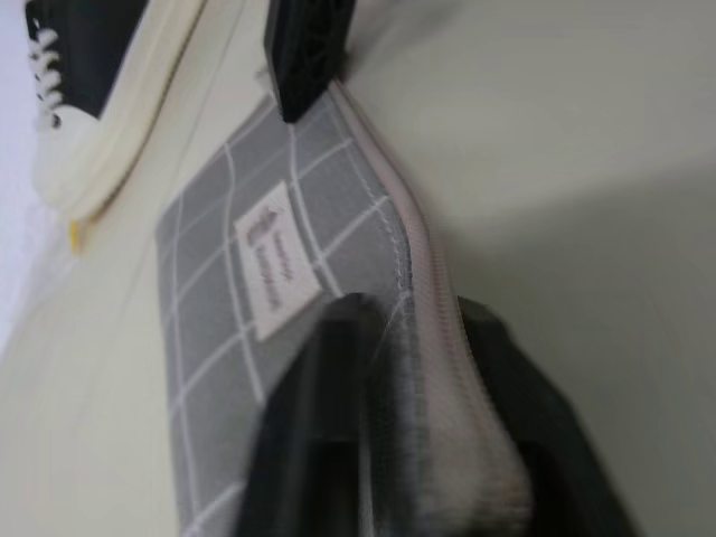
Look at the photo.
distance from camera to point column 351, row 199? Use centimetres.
12.2

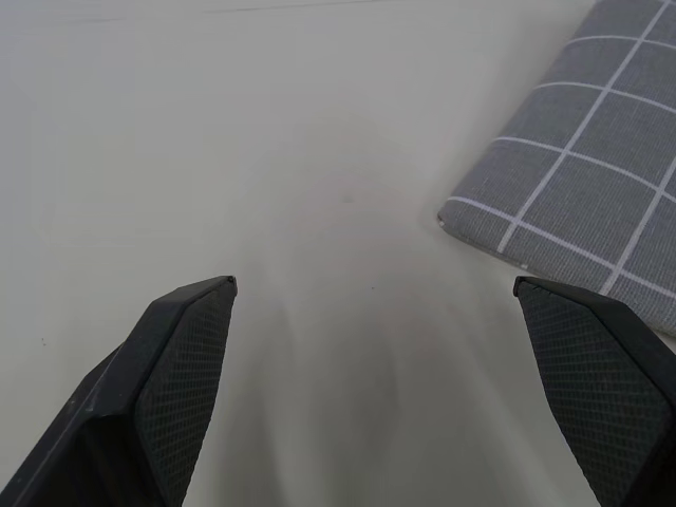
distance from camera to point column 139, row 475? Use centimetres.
6.0

